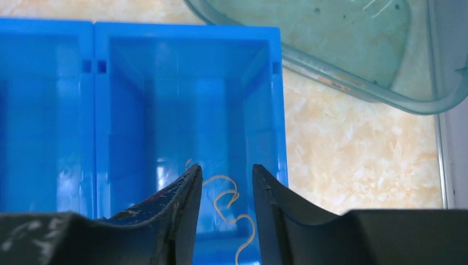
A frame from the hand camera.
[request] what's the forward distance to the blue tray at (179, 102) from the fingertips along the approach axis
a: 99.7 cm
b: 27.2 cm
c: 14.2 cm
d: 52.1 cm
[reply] c
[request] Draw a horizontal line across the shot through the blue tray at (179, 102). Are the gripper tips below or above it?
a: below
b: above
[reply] a
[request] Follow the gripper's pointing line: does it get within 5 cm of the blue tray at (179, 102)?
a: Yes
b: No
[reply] b
